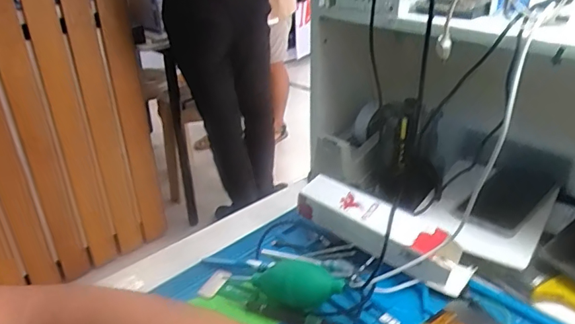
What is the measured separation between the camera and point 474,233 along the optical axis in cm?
56.9

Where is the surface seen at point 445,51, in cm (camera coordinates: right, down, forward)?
(13.2, -9.2, 39.6)

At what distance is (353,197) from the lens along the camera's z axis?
0.573m

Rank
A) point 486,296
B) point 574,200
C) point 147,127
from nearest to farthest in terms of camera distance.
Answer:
point 486,296
point 574,200
point 147,127

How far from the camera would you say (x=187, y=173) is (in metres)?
1.984

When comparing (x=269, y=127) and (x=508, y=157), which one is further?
(x=269, y=127)

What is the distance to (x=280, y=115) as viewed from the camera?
2.434 m

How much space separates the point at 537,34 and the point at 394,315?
32.1 cm

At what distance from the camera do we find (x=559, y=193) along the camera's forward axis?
650 mm

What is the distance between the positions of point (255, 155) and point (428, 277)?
127.7cm

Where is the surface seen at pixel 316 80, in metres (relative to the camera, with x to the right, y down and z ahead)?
(0.045, -0.124, 0.716)

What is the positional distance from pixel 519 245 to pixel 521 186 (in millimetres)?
149

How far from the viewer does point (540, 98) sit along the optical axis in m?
0.638

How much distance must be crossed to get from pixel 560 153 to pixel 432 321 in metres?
0.336

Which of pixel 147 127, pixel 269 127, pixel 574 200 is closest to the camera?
pixel 574 200

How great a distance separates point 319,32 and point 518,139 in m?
0.316

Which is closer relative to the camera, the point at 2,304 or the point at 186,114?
the point at 2,304

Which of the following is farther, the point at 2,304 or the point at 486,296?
the point at 486,296

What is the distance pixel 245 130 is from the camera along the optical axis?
1.689 m

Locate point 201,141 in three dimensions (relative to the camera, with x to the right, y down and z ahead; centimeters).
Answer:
(-46.9, -11.1, 258.9)

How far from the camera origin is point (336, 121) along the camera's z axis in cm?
75.8

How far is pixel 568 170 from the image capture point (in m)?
0.648

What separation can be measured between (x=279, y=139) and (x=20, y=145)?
4.293 ft
